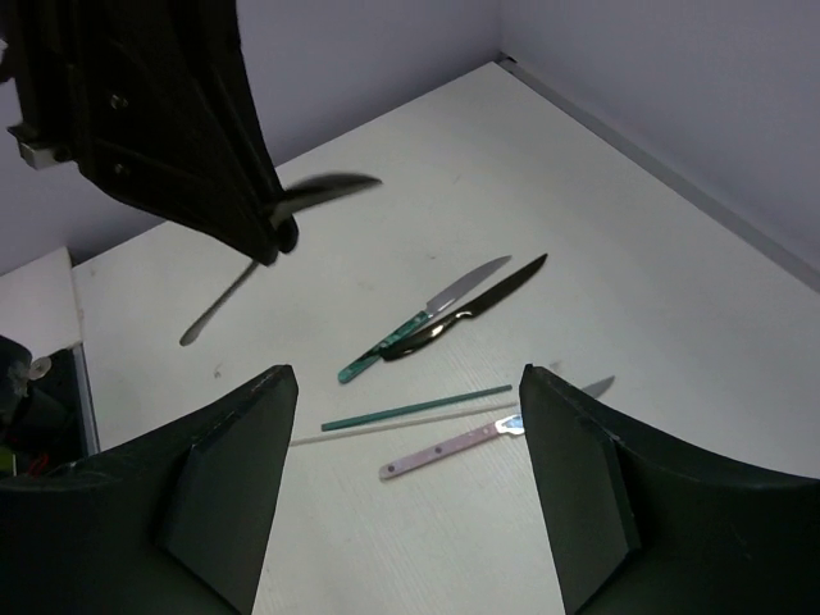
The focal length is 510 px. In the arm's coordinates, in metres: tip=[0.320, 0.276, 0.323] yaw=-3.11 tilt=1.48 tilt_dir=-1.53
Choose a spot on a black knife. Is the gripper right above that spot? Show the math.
Black knife: pixel (414, 342)
Spot straight below the gripper: (464, 561)
Error right in the picture ≈ -0.039 m
Error up in the picture ≈ 0.205 m
Picture right, in the arm's axes = (cos(yaw), sin(yaw)) = (cos(-3.11), sin(-3.11)) = (-1.000, -0.032)
Picture up, in the arm's axes = (-sin(yaw), cos(yaw)) = (0.032, -1.000)
Move = error right × picture right + error up × picture up = -0.039 × (-1.000, -0.032) + 0.205 × (0.032, -1.000) = (0.046, -0.204) m
New position = tip + move = (0.320, 0.276) + (0.046, -0.204) = (0.366, 0.072) m
Length of the move = √(0.046² + (-0.204)²) = 0.209 m
Lined up (within 0.02 m)? 0.209 ≥ 0.02, so no
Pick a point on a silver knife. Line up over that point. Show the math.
Silver knife: pixel (482, 272)
Spot straight below the gripper: (464, 561)
Error right in the picture ≈ 0.039 m
Error up in the picture ≈ 0.291 m
Picture right, in the arm's axes = (cos(yaw), sin(yaw)) = (cos(-3.11), sin(-3.11)) = (-1.000, -0.032)
Picture up, in the arm's axes = (-sin(yaw), cos(yaw)) = (0.032, -1.000)
Move = error right × picture right + error up × picture up = 0.039 × (-1.000, -0.032) + 0.291 × (0.032, -1.000) = (-0.030, -0.292) m
New position = tip + move = (0.320, 0.276) + (-0.030, -0.292) = (0.290, -0.016) m
Length of the move = √((-0.030)² + (-0.292)²) = 0.294 m
Lined up before the move (within 0.02 m)? 0.294 ≥ 0.02, so no
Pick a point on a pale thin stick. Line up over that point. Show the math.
Pale thin stick: pixel (496, 406)
Spot straight below the gripper: (464, 561)
Error right in the picture ≈ 0.038 m
Error up in the picture ≈ 0.131 m
Picture right, in the arm's axes = (cos(yaw), sin(yaw)) = (cos(-3.11), sin(-3.11)) = (-1.000, -0.032)
Picture up, in the arm's axes = (-sin(yaw), cos(yaw)) = (0.032, -1.000)
Move = error right × picture right + error up × picture up = 0.038 × (-1.000, -0.032) + 0.131 × (0.032, -1.000) = (-0.034, -0.132) m
New position = tip + move = (0.320, 0.276) + (-0.034, -0.132) = (0.286, 0.144) m
Length of the move = √((-0.034)² + (-0.132)²) = 0.136 m
Lined up before the move (within 0.02 m)? 0.136 ≥ 0.02, so no
